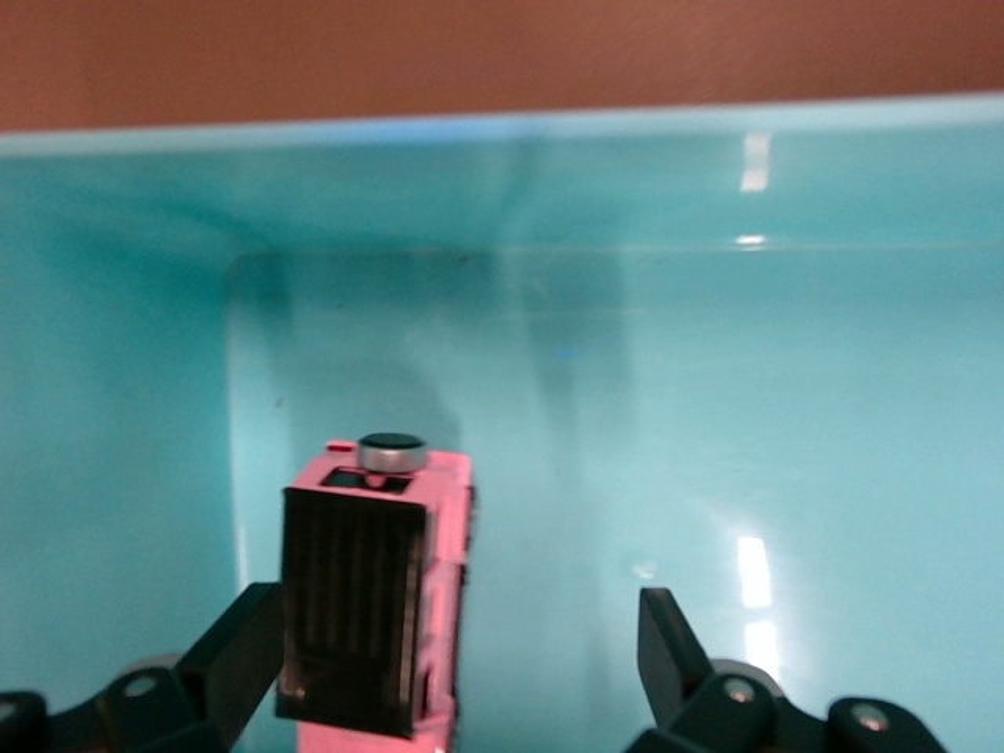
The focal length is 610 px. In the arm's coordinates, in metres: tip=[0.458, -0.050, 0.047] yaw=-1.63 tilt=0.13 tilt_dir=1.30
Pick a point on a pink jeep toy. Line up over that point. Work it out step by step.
Pink jeep toy: at (375, 604)
Spot straight below the gripper: (484, 554)
Offset right in the picture ~ -0.021 m
Offset up in the picture ~ 0.004 m
Picture right, in the arm's axes = (cos(yaw), sin(yaw)) = (cos(-1.63), sin(-1.63)) = (-0.059, -0.998)
Picture up, in the arm's axes = (-sin(yaw), cos(yaw)) = (0.998, -0.059)
Move = offset right * picture right + offset up * picture up = -0.021 * (-0.059, -0.998) + 0.004 * (0.998, -0.059) = (0.005, 0.021) m
New position = tip + move = (0.458, -0.050) + (0.005, 0.021) = (0.463, -0.029) m
Distance to move = sqrt(0.005**2 + 0.021**2) = 0.022 m
Lined up before the move (within 0.02 m)? 0.022 >= 0.02, so no
